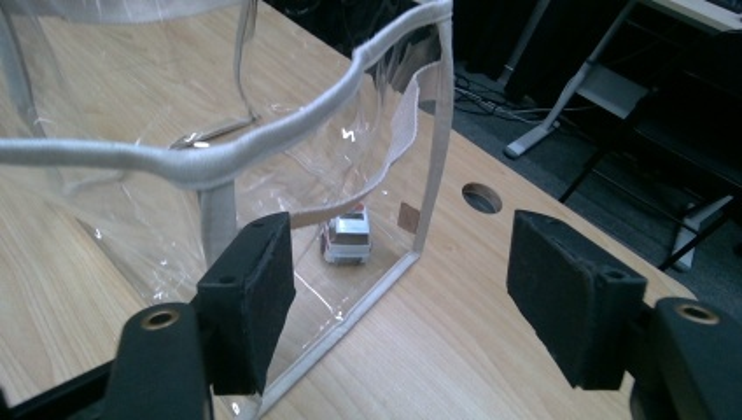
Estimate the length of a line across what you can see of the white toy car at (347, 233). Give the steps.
True size ≈ 4.1 cm
Endpoints: (322, 233), (370, 233)
Size in pixels = 370 - 322 = 48 px
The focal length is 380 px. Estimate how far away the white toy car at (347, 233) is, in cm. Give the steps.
Depth = focal length × true size / size in pixels = 380 × 4.1 / 48 = 32.5 cm
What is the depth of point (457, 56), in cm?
211.9
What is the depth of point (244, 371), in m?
0.069
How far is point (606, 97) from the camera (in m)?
1.650
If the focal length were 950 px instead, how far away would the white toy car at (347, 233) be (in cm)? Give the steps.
Depth = focal length × true size / size in pixels = 950 × 4.1 / 48 = 81.1 cm
